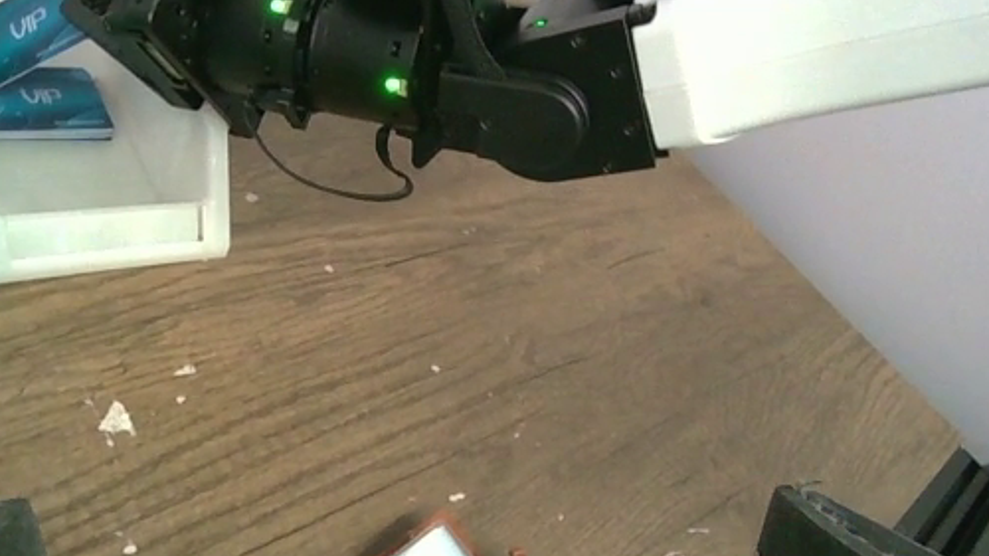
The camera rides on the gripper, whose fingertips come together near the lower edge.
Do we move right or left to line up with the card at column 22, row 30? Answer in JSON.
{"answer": "left"}
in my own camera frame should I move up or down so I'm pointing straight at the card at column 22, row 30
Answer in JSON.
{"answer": "up"}
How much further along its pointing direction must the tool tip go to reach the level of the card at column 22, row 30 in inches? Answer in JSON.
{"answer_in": 13.4}
